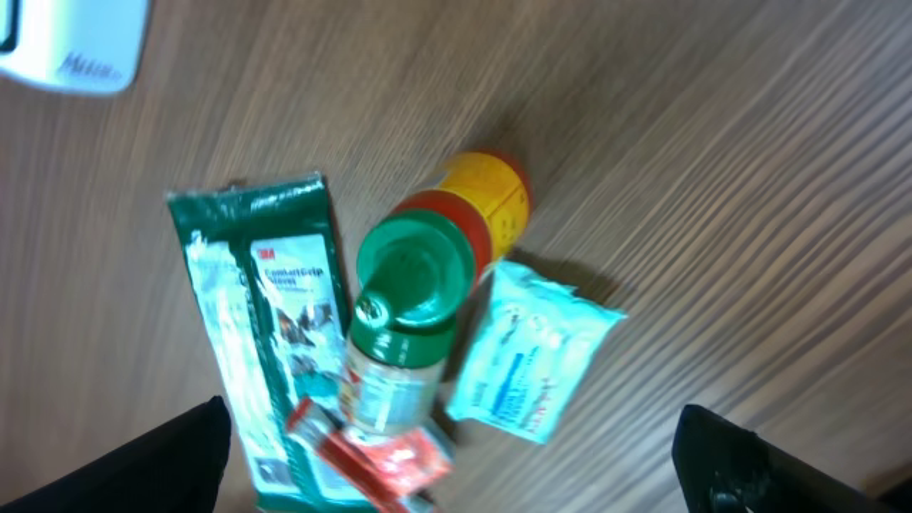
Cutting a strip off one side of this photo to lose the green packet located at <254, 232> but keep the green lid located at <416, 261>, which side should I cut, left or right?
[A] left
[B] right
A

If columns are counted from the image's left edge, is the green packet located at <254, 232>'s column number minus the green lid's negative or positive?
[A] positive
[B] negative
B

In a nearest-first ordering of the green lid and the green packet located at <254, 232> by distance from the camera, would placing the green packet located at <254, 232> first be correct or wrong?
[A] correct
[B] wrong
B

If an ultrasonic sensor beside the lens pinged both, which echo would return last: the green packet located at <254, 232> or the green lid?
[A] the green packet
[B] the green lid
A

